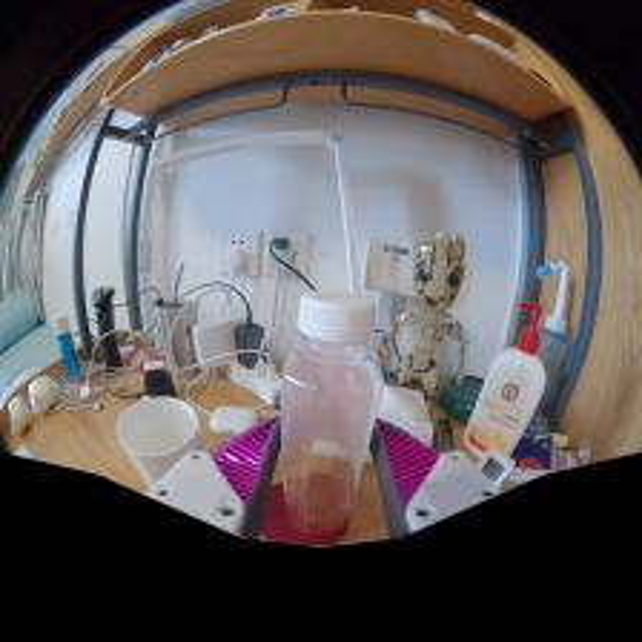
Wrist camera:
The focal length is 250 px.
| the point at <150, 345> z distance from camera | 17.3in |
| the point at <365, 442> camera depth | 4.9in |
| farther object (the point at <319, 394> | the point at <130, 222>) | The point at <130, 222> |
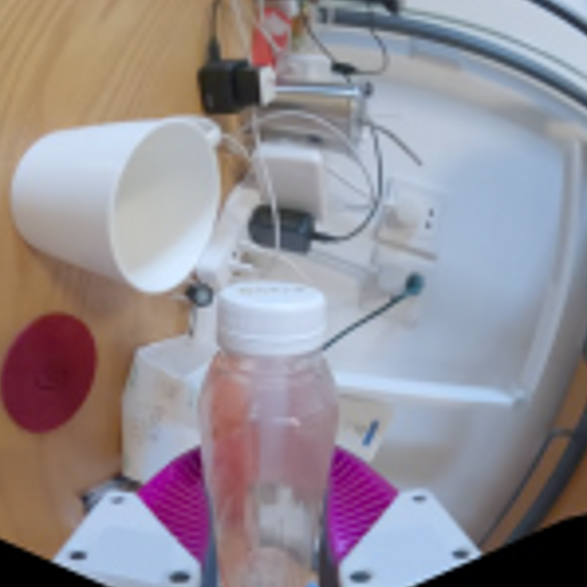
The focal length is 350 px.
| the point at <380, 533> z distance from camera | 3.1in |
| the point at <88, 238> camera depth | 4.3in |
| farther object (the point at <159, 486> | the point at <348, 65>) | The point at <348, 65> |
